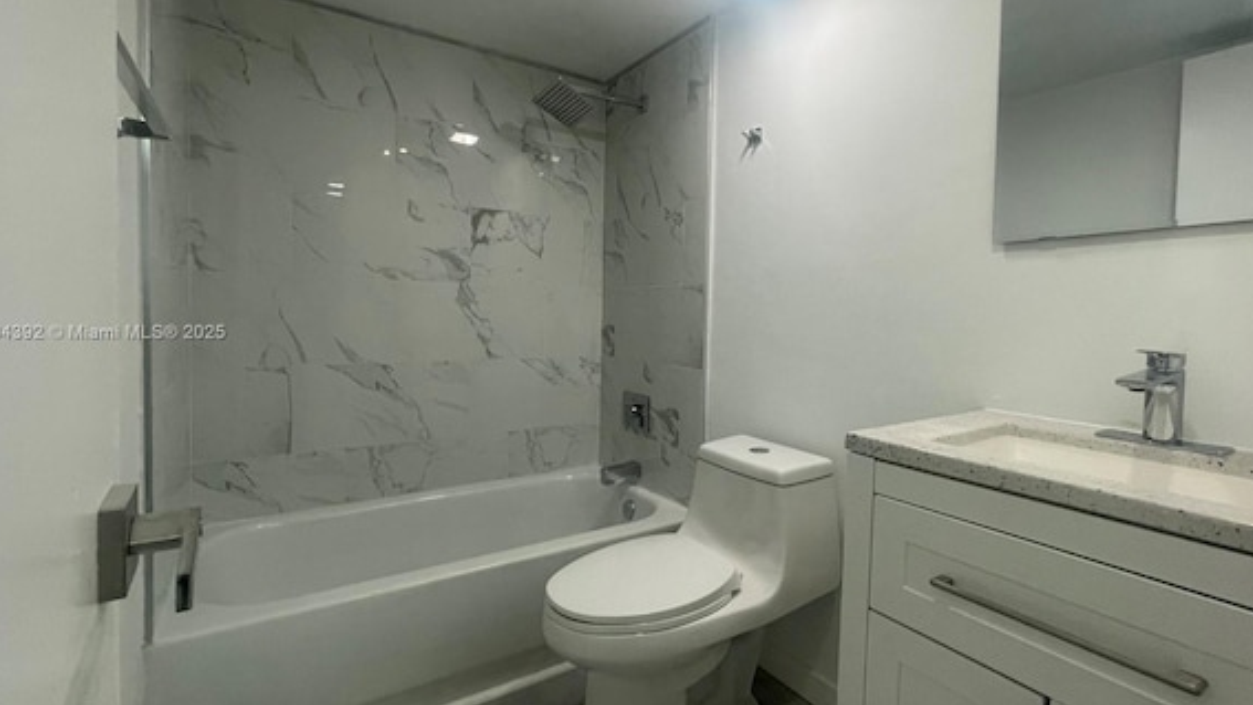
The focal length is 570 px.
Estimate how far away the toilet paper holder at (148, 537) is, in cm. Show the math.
Opposite edges: (121, 483), (121, 600)
Actual size ≈ 10.3 cm
Size in the image = 600 - 483 = 117 px
Distance = focal length * actual size / size in the image = 570 * 10.3 / 117 = 50.2 cm
